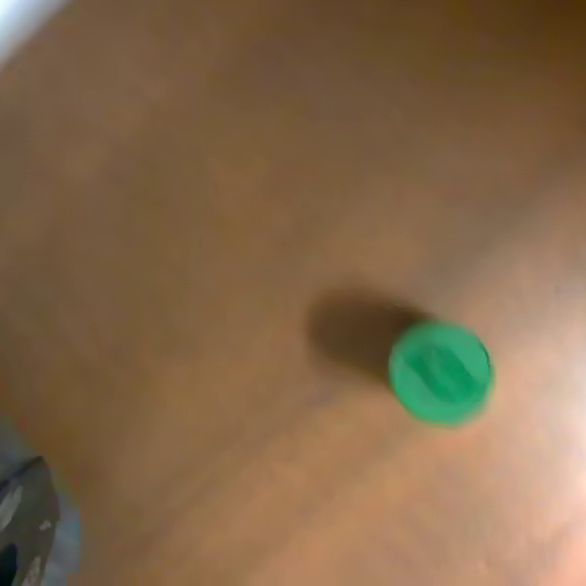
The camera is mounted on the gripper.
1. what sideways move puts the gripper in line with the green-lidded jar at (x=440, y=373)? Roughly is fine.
Right by 7 cm.
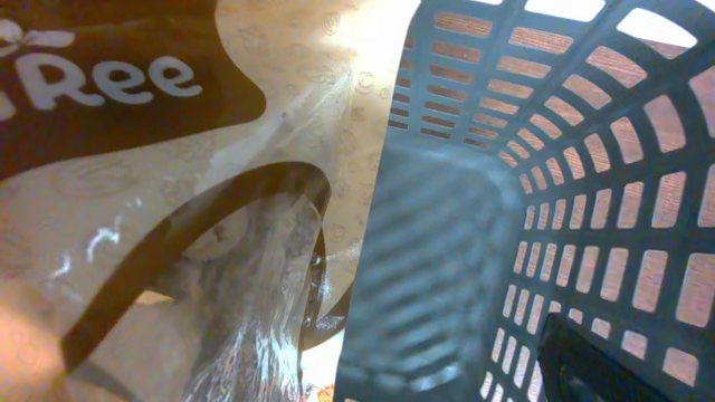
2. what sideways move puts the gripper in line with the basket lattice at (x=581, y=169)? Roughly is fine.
Right by 13 cm.
